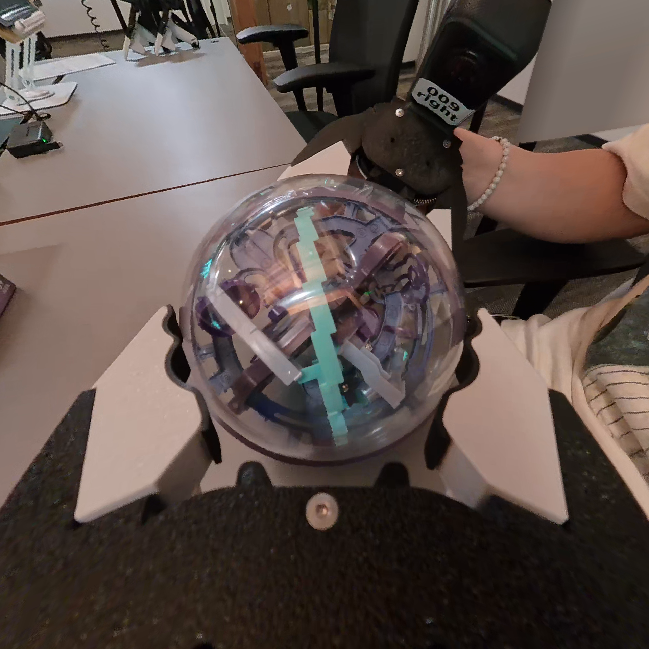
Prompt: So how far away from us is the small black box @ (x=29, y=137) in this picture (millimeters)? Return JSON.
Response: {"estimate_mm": 542}

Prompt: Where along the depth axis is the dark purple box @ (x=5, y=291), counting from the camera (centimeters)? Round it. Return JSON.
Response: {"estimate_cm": 30}

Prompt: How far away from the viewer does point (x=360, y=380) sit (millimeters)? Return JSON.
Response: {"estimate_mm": 108}

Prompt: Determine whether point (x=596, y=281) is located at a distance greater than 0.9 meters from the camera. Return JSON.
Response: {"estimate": true}

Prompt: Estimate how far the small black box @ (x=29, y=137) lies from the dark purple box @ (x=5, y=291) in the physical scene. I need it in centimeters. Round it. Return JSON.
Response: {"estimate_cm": 48}

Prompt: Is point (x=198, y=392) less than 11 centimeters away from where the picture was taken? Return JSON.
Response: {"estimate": true}

